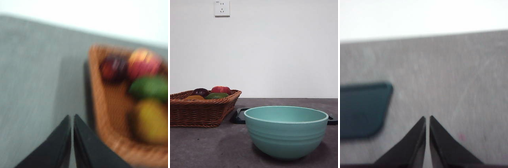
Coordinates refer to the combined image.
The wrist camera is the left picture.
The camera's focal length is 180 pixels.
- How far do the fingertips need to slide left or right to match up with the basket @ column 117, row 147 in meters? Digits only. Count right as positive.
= +0.05
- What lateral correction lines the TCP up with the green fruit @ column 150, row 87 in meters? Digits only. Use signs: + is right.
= +0.15
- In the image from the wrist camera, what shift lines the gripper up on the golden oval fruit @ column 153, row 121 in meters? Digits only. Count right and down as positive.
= +0.12, +0.09
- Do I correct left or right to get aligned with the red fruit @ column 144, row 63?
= right
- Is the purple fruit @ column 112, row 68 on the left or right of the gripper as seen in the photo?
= right
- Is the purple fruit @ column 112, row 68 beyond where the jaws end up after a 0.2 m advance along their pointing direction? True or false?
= True.
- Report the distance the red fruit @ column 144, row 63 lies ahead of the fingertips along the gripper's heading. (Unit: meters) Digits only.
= 0.27
